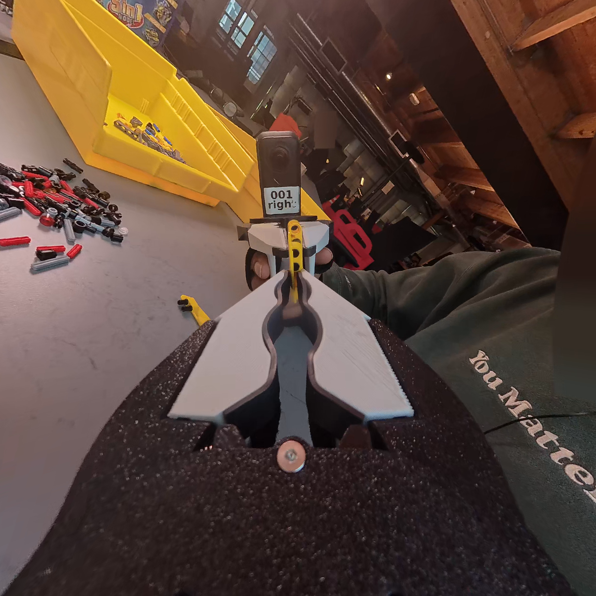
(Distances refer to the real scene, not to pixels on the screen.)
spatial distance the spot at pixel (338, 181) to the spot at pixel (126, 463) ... 487.4 cm.
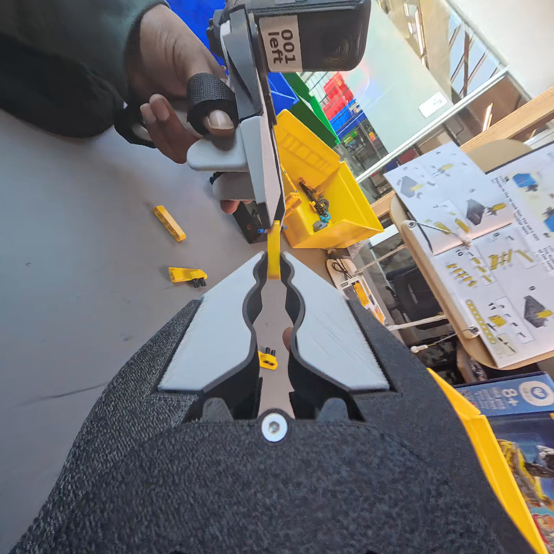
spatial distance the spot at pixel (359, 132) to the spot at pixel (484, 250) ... 506.4 cm.
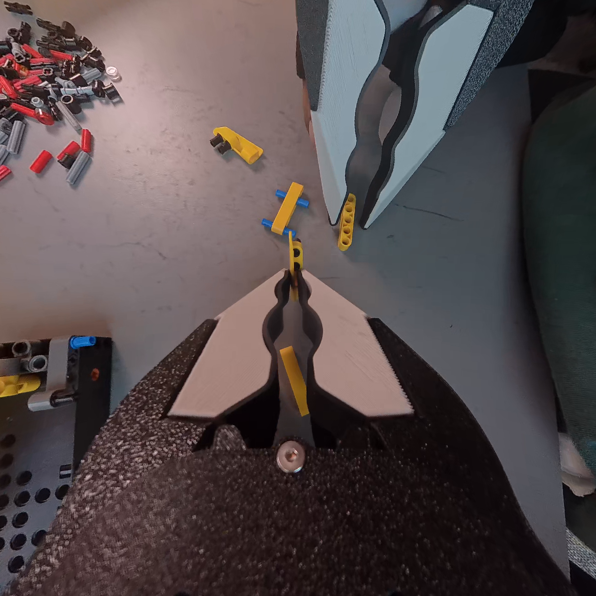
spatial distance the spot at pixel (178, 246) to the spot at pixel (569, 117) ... 27.9 cm.
